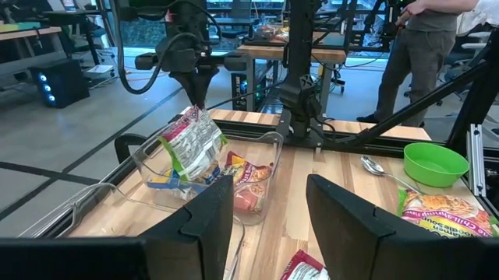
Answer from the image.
Relative to the gripper, the orange ramen packet located at (248, 173) is on the left.
Projected onto the approach axis, the distance from the fingertips to the orange ramen packet located at (248, 173) comes to 13 inches.
